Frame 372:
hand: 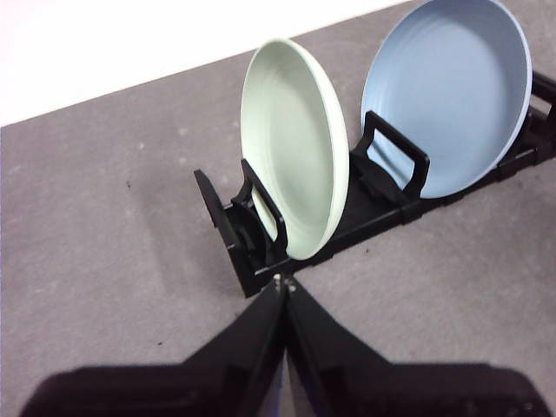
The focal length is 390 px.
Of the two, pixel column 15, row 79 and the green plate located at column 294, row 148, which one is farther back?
Pixel column 15, row 79

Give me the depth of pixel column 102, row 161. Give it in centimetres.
Approx. 58.4 centimetres

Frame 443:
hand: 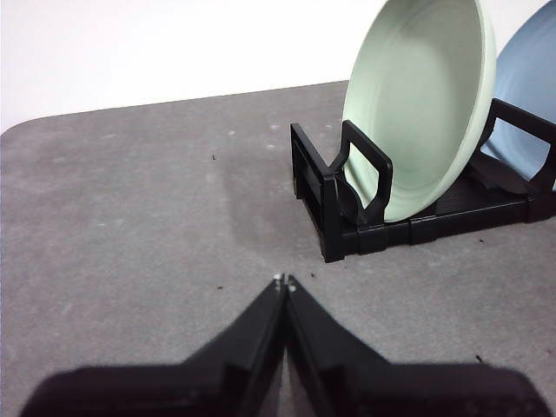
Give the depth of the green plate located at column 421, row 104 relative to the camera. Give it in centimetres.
Approx. 33.7 centimetres

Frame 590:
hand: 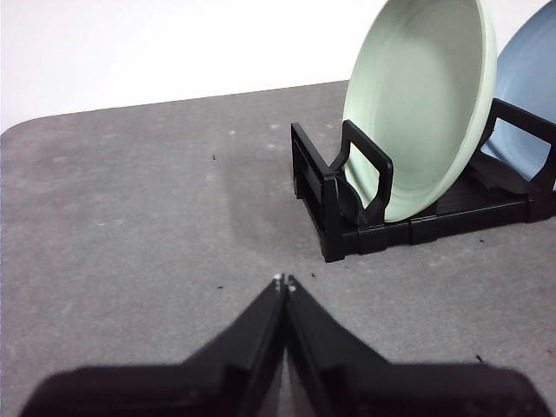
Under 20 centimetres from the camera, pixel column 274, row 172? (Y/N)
N

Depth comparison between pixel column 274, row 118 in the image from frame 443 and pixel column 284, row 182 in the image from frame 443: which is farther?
Pixel column 274, row 118 in the image from frame 443

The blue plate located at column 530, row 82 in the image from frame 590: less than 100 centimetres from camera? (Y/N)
Y

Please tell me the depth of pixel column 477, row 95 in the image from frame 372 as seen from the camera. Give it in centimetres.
Approx. 39.2 centimetres

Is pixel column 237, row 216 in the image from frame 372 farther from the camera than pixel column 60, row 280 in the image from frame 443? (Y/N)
Y

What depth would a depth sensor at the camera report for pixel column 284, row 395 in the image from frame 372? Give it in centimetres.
Approx. 31.9 centimetres

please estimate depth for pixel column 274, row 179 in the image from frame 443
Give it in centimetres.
Approx. 45.6 centimetres

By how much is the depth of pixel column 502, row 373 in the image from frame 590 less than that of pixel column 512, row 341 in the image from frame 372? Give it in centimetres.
26.9 centimetres

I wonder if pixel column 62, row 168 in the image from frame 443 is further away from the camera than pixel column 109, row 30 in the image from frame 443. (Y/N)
N

